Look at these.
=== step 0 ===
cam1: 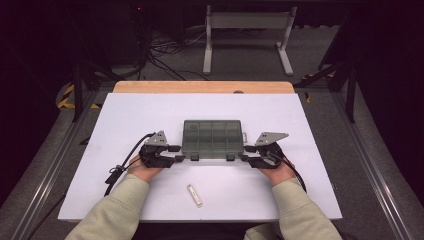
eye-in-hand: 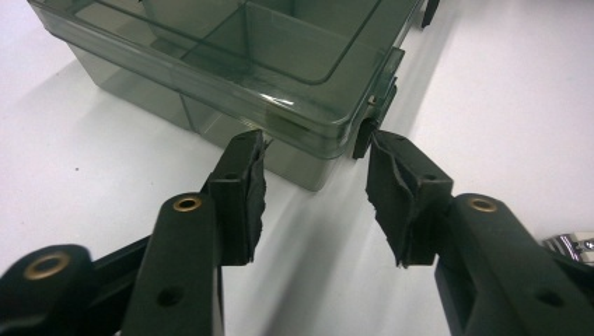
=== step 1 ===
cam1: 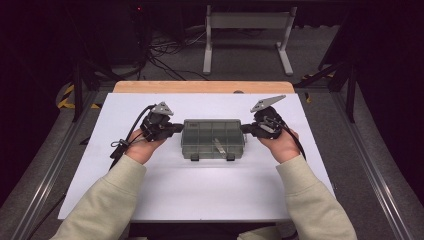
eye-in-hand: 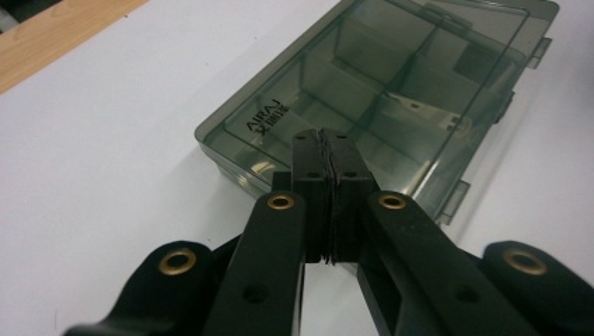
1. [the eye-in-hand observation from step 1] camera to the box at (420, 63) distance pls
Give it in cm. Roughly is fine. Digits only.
22
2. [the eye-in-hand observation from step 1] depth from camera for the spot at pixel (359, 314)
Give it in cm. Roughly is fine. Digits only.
18
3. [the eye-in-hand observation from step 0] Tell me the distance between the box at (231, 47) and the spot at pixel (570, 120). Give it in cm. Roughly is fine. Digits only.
19
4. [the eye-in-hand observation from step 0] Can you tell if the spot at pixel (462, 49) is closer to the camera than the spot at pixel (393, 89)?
No
